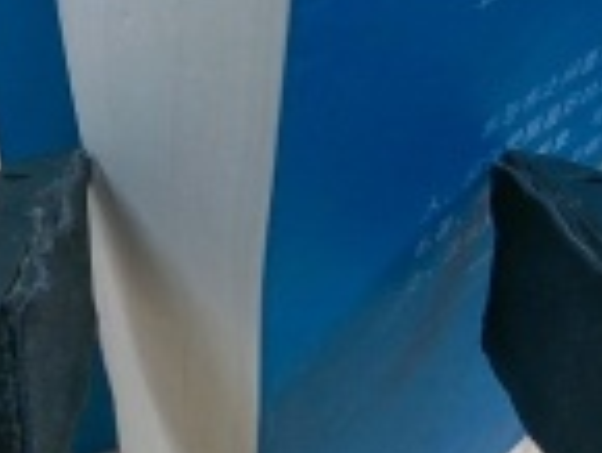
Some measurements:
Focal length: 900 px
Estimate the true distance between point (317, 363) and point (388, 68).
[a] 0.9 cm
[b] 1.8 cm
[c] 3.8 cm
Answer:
c
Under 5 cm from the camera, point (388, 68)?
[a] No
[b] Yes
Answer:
a
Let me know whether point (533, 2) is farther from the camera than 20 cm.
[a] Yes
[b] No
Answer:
b
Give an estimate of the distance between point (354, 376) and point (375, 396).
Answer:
1.0 cm
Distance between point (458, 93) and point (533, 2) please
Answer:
1.2 cm
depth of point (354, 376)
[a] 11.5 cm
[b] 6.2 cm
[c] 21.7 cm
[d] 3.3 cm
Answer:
a
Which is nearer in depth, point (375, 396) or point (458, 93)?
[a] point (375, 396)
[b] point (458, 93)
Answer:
b
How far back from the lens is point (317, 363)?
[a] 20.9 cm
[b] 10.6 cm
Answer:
b
